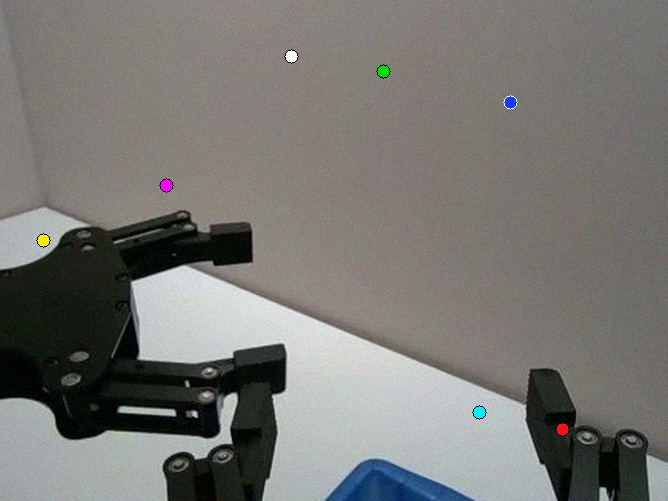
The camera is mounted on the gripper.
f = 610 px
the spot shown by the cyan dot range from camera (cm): 52
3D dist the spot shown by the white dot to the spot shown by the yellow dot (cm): 48
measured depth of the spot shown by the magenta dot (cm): 74
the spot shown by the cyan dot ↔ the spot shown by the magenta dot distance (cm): 45
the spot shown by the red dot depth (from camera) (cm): 15
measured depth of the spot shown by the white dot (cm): 55
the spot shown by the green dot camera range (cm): 50
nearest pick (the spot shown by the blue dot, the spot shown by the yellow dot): spot shown by the blue dot
